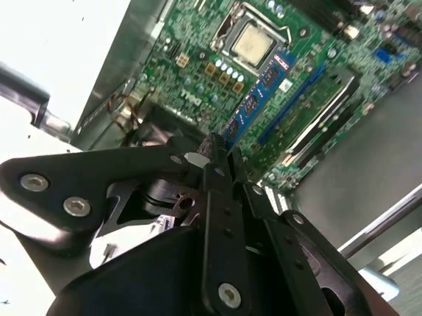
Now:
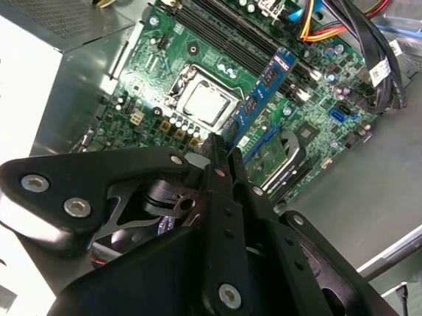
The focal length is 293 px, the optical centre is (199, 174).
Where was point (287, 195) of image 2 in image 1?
[326, 145]
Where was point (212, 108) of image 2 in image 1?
[259, 49]
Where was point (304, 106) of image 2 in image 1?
[349, 48]
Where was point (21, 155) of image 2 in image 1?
[99, 56]
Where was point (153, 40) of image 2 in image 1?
out of view
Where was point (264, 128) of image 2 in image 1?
[309, 69]
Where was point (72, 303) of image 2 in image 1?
on the gripper
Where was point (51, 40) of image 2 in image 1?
out of view
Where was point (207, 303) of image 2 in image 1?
on the gripper
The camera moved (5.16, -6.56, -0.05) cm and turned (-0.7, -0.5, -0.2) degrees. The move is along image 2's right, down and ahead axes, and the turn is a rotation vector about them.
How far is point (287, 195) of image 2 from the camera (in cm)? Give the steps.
Match in image 1: (326, 145)
Lens distortion: small
Corrected for the turn = (326, 145) rotated by (0.7, 0.5, 0.2) degrees = (329, 142)
Parallax in y = 142 - 195 = -53 px
Pixels from centre = 142 - 174 = -32 px
Depth = (focal length * move down - pixels from centre * move ahead) / parallax = (293 * (-6.56) - (-32) * (-0.05)) / (-53) = (-1922.08 - 1.6) / (-53) = -1923.68 / (-53) = 36.3 cm
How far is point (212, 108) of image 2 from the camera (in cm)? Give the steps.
Match in image 1: (259, 49)
Lens distortion: small
Corrected for the turn = (259, 49) rotated by (0.7, 0.5, 0.2) degrees = (262, 45)
Parallax in y = 45 - 108 = -63 px
Pixels from centre = 45 - 174 = -129 px
Depth = (focal length * move down - pixels from centre * move ahead) / parallax = (293 * (-6.56) - (-129) * (-0.05)) / (-63) = (-1922.08 - 6.45) / (-63) = -1928.53 / (-63) = 30.6 cm
